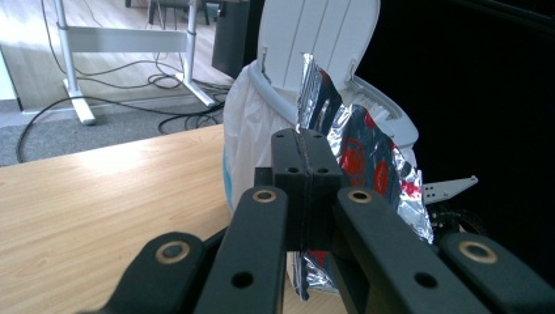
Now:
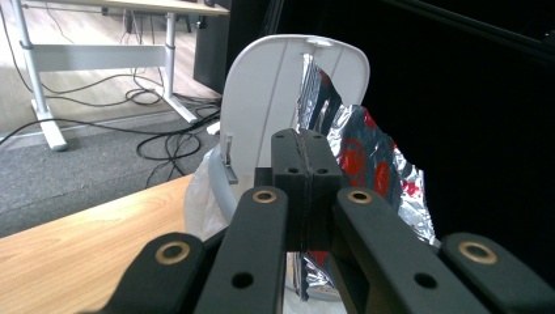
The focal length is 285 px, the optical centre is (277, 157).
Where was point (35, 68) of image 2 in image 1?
[69, 48]
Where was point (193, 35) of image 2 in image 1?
[211, 28]
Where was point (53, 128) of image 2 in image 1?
[83, 105]
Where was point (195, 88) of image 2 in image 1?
[213, 76]
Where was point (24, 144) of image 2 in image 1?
[57, 118]
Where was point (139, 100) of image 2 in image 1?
[160, 84]
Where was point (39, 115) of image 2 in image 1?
[71, 93]
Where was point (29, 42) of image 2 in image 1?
[65, 23]
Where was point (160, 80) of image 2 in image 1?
[180, 67]
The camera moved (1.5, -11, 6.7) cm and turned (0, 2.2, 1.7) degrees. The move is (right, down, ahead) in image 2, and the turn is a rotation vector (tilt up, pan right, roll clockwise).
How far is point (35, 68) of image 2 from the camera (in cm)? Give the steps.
Match in image 1: (69, 48)
Lens distortion: small
Without the rotation = (69, 48) rotated by (0, -2.2, -1.7) degrees = (48, 51)
Disparity in y = 51 - 68 = -17 px
Pixels from centre = 51 - 157 = -106 px
Depth = (focal length * move down - pixels from centre * move ahead) / disparity = (285 * (-11) - (-106) * 6.7) / (-17) = (-3135 - (-710.2)) / (-17) = -2424.8 / (-17) = 142.6 cm
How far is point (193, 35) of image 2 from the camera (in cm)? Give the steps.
Match in image 1: (211, 28)
Lens distortion: small
Without the rotation = (211, 28) rotated by (0, -2.2, -1.7) degrees = (196, 29)
Disparity in y = 29 - 35 = -6 px, too small to triangulate
Depth by eye ≈ 338.6 cm
